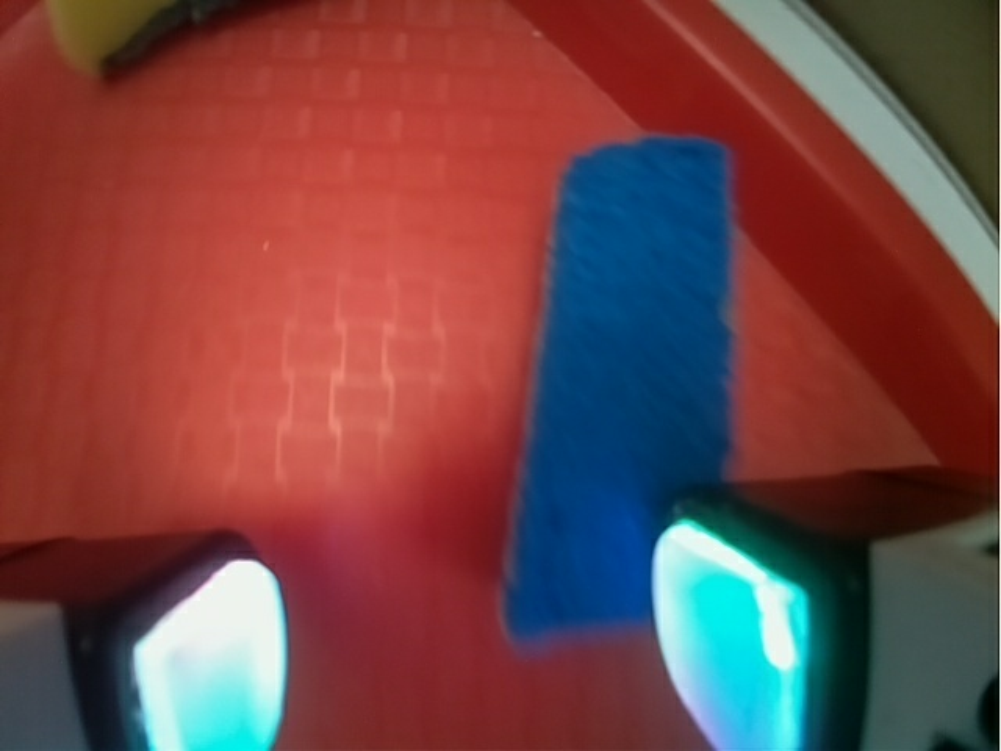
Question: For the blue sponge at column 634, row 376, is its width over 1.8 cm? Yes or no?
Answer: Yes

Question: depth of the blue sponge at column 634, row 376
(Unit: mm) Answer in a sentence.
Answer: Seen from the camera, the blue sponge at column 634, row 376 lies at a depth of 103 mm.

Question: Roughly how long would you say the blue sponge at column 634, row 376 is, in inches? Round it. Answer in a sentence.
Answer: The true length of the blue sponge at column 634, row 376, not its pixel size, is 4 in.

